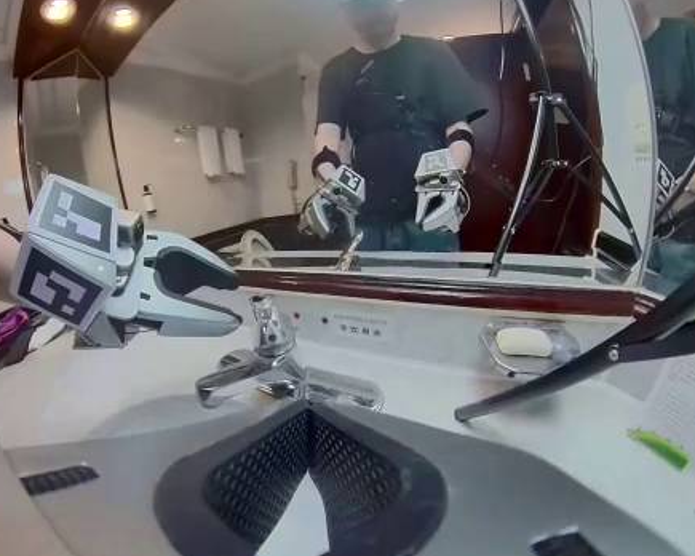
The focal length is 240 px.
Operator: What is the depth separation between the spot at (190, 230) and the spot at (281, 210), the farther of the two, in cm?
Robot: The front-to-back separation from the spot at (190, 230) back to the spot at (281, 210) is 53.1 cm.
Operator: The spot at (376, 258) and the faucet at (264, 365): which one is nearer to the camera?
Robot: Looking at the spot at (376, 258) and the faucet at (264, 365), what sits nearer the lens is the faucet at (264, 365).
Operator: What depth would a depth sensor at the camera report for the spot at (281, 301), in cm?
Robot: In camera coordinates, the spot at (281, 301) has a depth of 39.5 cm.
